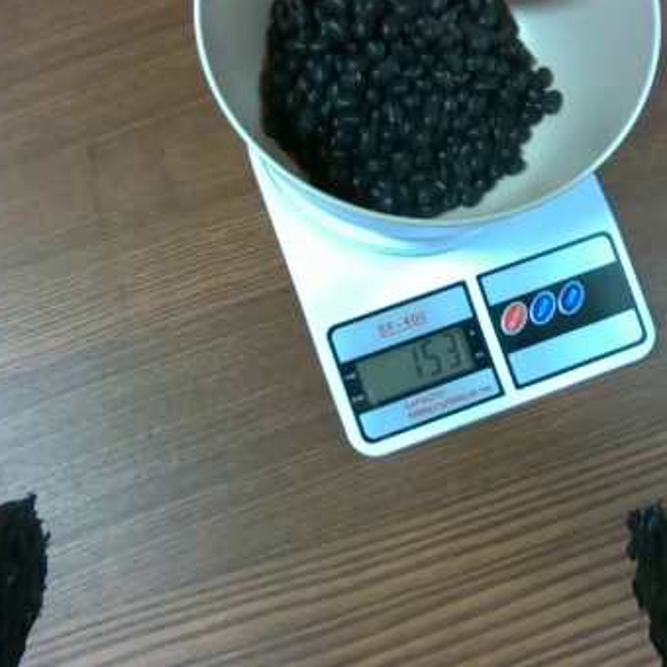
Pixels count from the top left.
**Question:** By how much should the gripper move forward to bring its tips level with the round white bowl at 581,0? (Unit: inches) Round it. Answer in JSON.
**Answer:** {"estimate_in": 9}

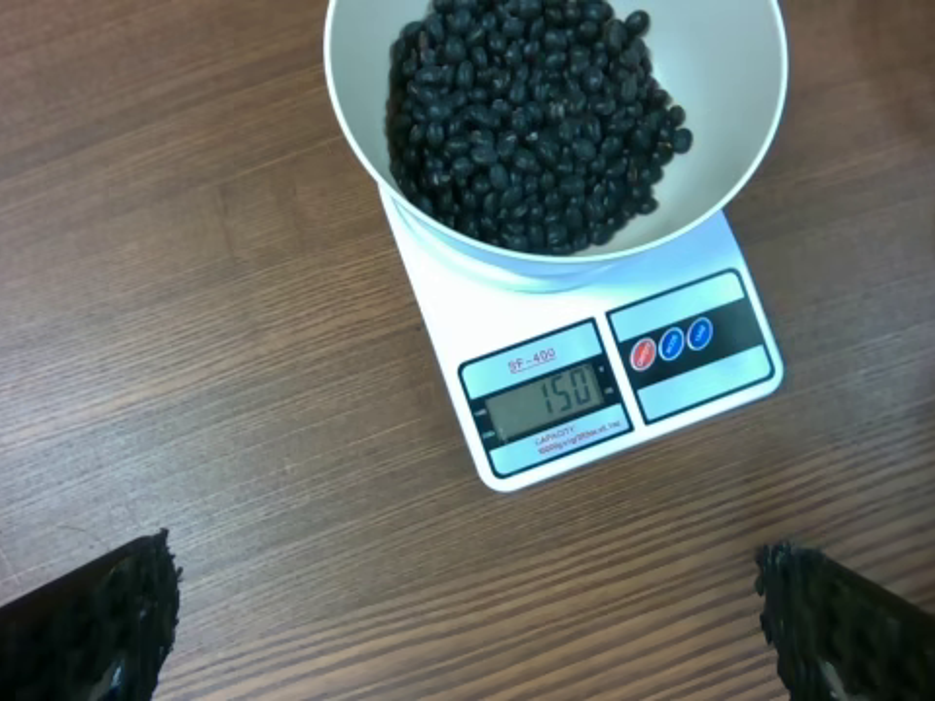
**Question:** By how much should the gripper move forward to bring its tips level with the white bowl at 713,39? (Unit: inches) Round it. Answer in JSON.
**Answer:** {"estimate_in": 9}

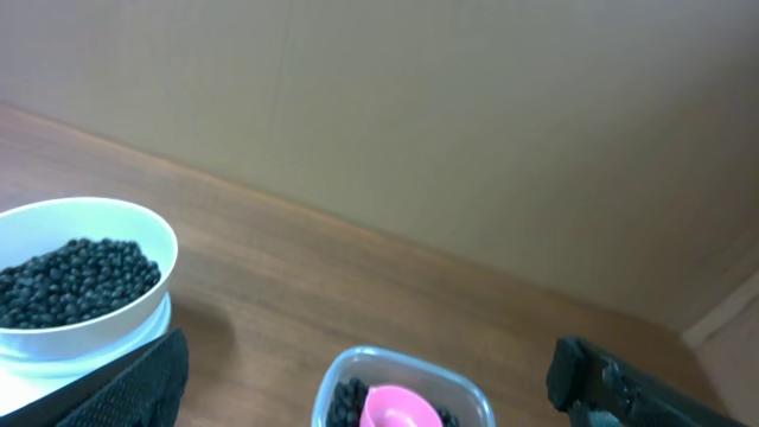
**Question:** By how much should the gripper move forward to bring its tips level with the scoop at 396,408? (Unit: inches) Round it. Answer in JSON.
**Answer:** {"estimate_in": 7}

